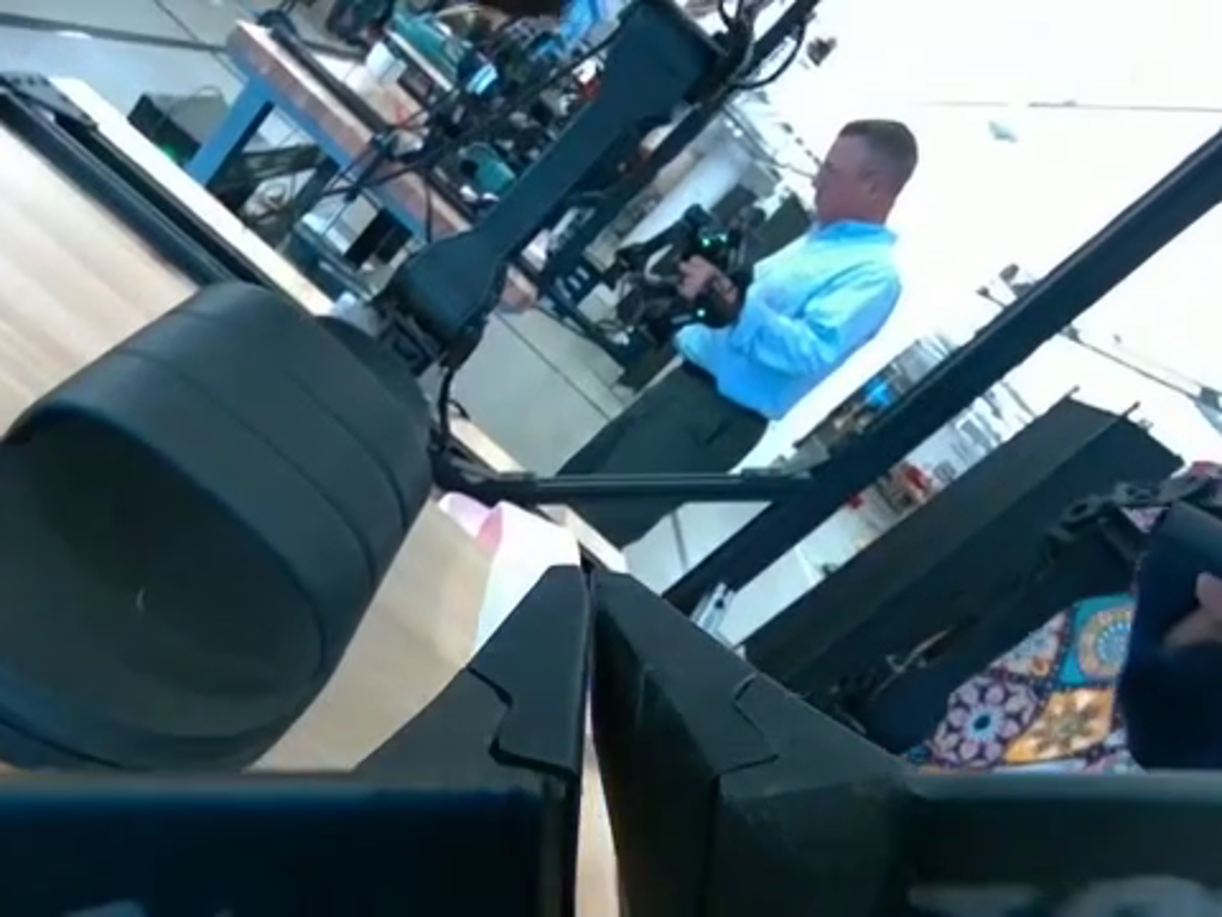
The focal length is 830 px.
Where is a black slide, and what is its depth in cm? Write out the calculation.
Pixel: (103, 589)
Endpoints: (48, 395), (279, 737)
Apparent size = sqrt((279 - 48)**2 + (737 - 395)**2) = 413 px
Physical size ~ 9.1 cm
Distance = focal length * physical size / apparent size = 830 * 9.1 / 413 = 18.3 cm
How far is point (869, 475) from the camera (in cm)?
72.5
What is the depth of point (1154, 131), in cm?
319.8
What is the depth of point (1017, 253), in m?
3.447
